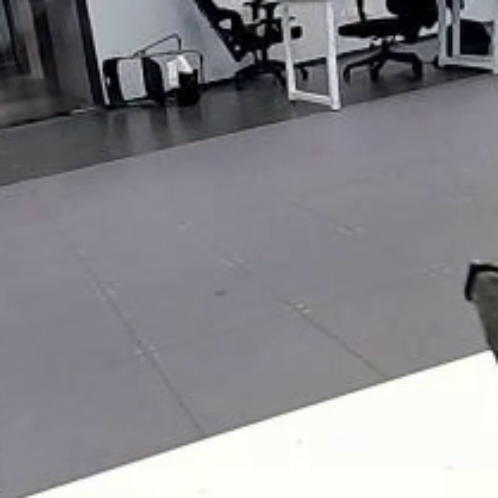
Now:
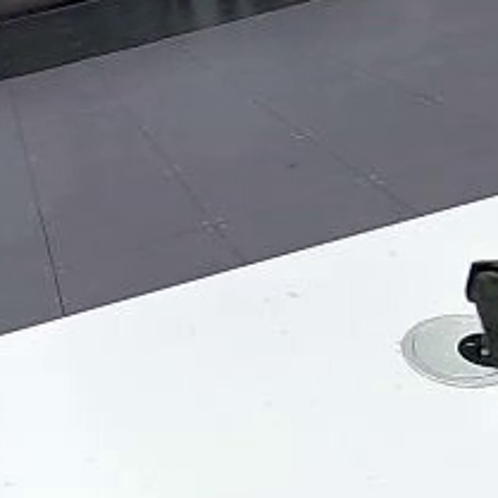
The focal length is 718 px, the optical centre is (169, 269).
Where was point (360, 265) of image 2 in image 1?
[272, 455]
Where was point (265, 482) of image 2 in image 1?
out of view
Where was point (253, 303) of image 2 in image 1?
out of view
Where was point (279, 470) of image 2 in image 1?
out of view
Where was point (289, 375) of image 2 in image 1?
out of view
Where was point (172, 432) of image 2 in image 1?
out of view
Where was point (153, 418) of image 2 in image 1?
out of view
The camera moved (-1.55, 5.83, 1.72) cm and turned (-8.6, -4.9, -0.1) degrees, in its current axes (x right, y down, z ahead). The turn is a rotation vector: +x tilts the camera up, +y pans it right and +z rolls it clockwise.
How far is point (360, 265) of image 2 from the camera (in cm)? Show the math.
In image 1: (272, 455)
Lens distortion: small
With the camera's turn undone = (272, 455) rotated by (8.6, 4.9, 0.1) degrees = (332, 346)
Parallax in y = 346 - 265 = 81 px
Pixels from centre = 346 - 269 = 77 px
Depth = (focal length * move down - pixels from centre * move ahead) / parallax = (718 * 5.83 - 77 * 1.72) / 81 = (4185.94 - 132.44) / 81 = 4053.5 / 81 = 50.0 cm
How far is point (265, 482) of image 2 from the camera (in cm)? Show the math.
In image 1: out of view, so can't triangulate
Estimated depth ≈ 34.3 cm
